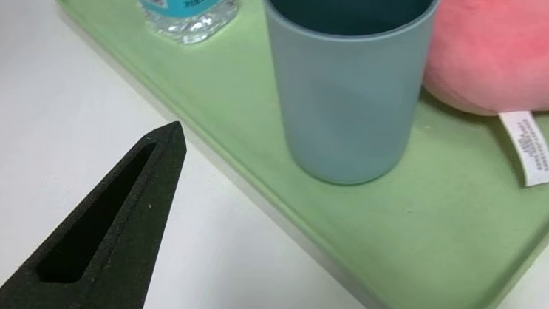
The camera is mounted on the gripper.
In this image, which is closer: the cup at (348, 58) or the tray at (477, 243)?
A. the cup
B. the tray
A
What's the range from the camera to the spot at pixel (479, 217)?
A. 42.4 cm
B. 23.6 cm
B
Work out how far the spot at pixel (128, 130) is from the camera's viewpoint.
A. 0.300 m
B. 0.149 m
A
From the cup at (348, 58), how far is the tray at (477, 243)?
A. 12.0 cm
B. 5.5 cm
A
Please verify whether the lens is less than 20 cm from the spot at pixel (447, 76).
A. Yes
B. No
B
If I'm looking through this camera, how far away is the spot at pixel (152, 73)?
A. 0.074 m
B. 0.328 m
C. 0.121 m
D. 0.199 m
B
